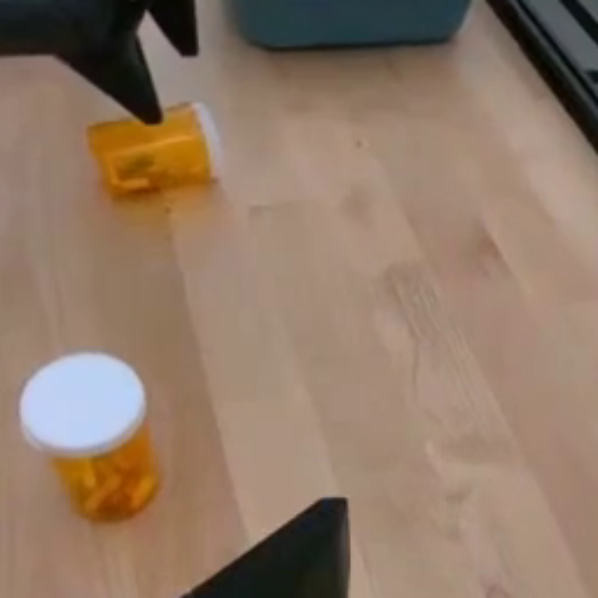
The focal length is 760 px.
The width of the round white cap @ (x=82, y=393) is 0.04 metres.
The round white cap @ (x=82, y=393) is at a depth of 0.29 metres.
